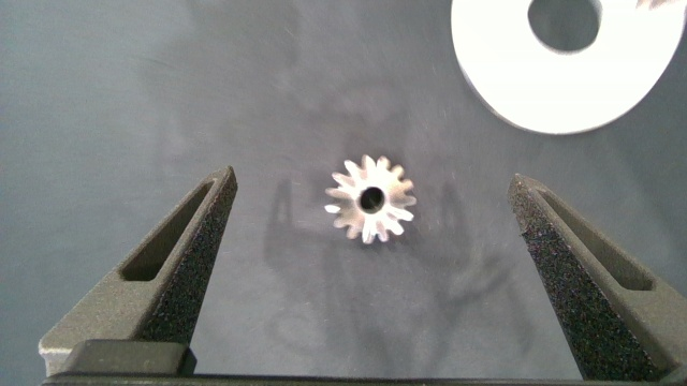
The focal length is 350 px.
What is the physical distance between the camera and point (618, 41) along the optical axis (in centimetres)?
21.6

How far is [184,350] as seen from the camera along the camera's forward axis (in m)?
0.062

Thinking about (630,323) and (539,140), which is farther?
(539,140)

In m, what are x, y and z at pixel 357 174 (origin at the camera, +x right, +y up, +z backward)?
(0.008, 0.011, -0.200)

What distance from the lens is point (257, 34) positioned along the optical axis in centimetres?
21.8

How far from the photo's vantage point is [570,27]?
0.722ft

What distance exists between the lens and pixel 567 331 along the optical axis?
0.091 metres

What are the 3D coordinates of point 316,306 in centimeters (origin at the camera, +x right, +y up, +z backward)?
(-1.8, -7.6, -23.3)

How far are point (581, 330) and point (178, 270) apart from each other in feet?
0.324

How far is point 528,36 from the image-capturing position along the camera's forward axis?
0.216 meters

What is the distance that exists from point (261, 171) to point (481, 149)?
0.143m

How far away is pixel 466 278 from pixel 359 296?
0.073 metres

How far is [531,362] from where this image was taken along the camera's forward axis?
23.6 cm

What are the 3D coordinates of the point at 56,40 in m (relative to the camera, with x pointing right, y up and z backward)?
(-0.180, 0.096, -0.216)

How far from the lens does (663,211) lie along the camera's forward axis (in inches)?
8.95

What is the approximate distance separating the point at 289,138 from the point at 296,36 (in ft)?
0.211

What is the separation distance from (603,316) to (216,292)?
8.43 inches

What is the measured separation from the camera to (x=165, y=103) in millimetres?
222

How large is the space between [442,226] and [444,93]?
86 millimetres

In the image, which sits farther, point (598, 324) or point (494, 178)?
point (494, 178)
